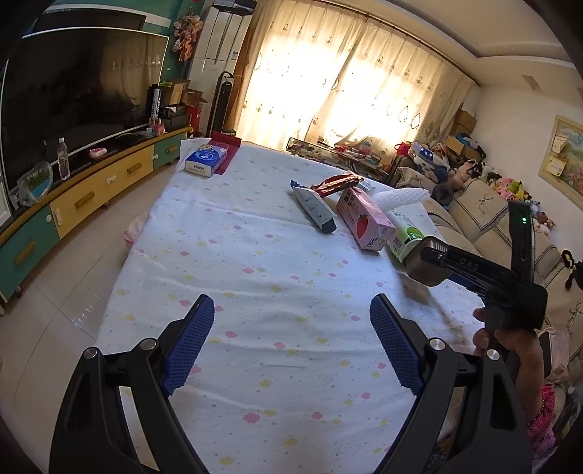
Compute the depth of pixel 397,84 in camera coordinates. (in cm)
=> Maybe 209.5cm.
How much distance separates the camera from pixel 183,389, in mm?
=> Somewhere near 120mm.
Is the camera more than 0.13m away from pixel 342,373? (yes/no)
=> yes
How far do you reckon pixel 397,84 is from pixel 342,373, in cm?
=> Approximately 313.5cm.
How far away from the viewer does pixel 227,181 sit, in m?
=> The camera is 0.366m from pixel 227,181.
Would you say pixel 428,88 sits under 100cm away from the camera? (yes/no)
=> no
